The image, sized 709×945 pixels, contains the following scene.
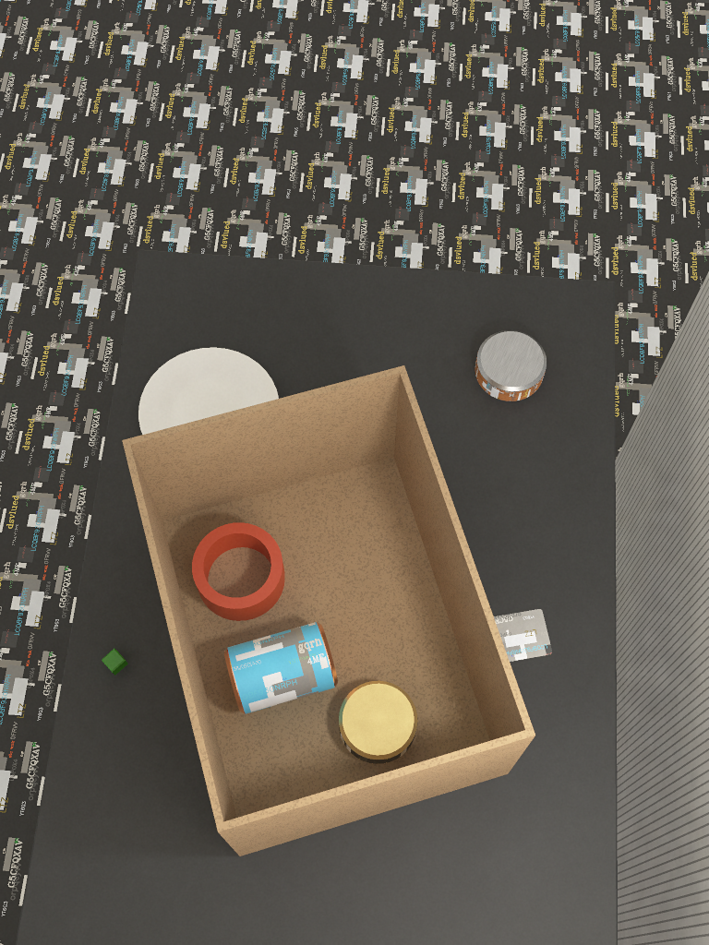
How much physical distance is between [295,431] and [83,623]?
0.334m

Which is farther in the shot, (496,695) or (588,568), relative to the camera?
(588,568)

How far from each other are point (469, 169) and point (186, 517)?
1.471m

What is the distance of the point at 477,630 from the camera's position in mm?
1211

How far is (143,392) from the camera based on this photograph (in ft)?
4.827

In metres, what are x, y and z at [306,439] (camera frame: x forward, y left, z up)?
(1.333, 0.054, 0.036)

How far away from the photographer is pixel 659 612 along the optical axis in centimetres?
166.7

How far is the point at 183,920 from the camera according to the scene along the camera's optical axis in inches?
49.19

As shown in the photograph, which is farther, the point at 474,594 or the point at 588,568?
the point at 588,568

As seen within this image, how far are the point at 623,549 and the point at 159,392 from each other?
0.857 meters

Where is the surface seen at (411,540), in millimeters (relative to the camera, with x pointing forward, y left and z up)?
(1410, -66, -79)

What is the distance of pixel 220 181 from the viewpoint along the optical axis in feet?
8.581

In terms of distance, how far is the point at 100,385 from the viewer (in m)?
2.422

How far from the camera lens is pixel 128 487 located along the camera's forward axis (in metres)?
1.439

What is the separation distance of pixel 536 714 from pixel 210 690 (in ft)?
1.192

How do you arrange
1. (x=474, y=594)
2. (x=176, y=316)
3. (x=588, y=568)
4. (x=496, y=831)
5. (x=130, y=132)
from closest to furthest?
(x=474, y=594) → (x=496, y=831) → (x=588, y=568) → (x=176, y=316) → (x=130, y=132)

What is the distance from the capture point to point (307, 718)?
52.30 inches
